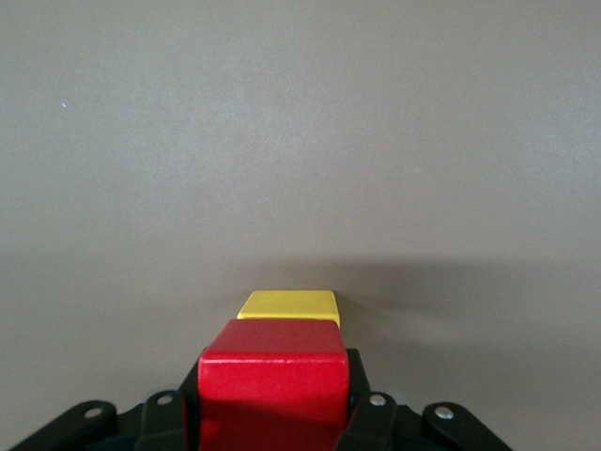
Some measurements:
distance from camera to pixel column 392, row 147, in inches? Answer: ~8.4 in
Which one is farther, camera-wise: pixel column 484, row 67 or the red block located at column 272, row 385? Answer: pixel column 484, row 67
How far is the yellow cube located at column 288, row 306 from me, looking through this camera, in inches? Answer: ~7.3 in
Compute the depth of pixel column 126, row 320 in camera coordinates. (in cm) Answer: ~22.8 cm
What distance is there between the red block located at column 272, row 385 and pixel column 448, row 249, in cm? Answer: ~14.6 cm
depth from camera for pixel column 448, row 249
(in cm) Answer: ~21.9 cm
